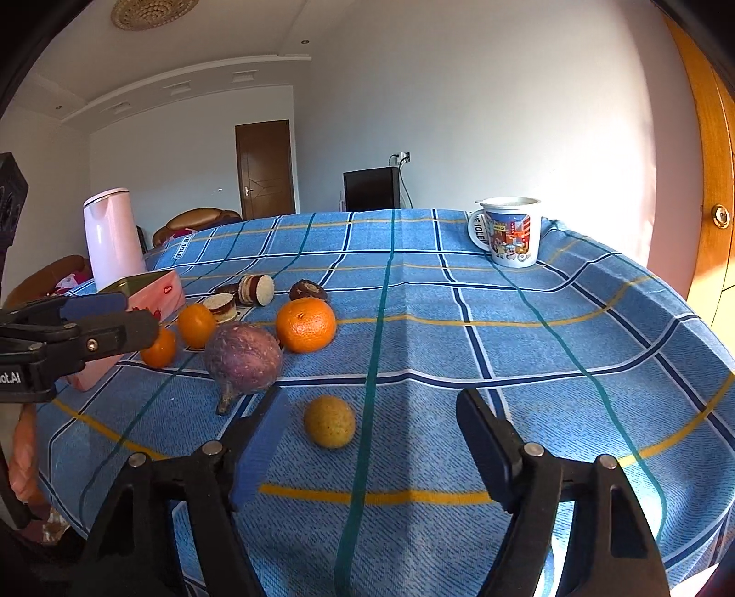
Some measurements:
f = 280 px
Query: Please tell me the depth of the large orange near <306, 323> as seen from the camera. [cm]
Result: Approximately 19.5 cm.
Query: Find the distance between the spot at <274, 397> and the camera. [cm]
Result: Approximately 9.6 cm.
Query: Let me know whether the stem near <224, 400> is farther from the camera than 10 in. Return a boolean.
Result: False
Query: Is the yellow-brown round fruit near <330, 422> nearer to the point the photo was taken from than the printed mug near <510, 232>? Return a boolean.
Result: True
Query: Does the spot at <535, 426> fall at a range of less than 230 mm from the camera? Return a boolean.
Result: True
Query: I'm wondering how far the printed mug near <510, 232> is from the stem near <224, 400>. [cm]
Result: Approximately 38.8 cm.
